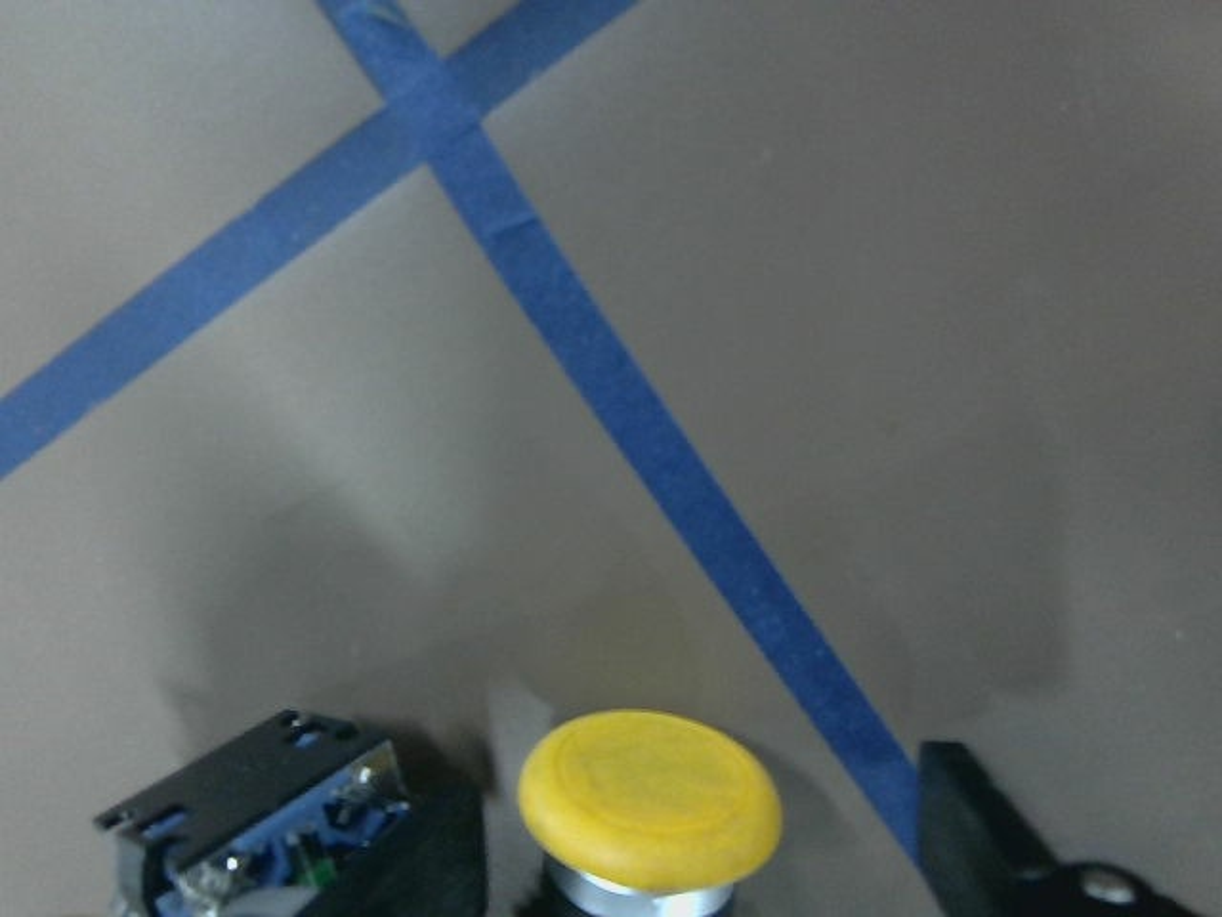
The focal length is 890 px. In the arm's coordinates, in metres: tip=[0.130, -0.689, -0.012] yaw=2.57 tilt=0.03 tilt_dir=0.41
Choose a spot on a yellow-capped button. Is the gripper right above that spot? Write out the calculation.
Yellow-capped button: pixel (646, 801)
Spot straight below the gripper: (684, 779)
Error right in the picture ≈ -0.007 m
Error up in the picture ≈ 0.012 m (as if seen from straight overhead; perspective puts the point's pixel below the landing spot)
Picture right, in the arm's axes = (cos(yaw), sin(yaw)) = (cos(2.57), sin(2.57)) = (-0.841, 0.541)
Picture up, in the arm's axes = (-sin(yaw), cos(yaw)) = (-0.541, -0.841)
Move = error right * picture right + error up * picture up = -0.007 * (-0.841, 0.541) + 0.012 * (-0.541, -0.841) = (-0.001, -0.014) m
New position = tip + move = (0.130, -0.689) + (-0.001, -0.014) = (0.129, -0.703) m
Length of the move = sqrt((-0.001)^2 + (-0.014)^2) = 0.014 m
Lined up (within 0.02 m)? 0.014 < 0.02, so yes
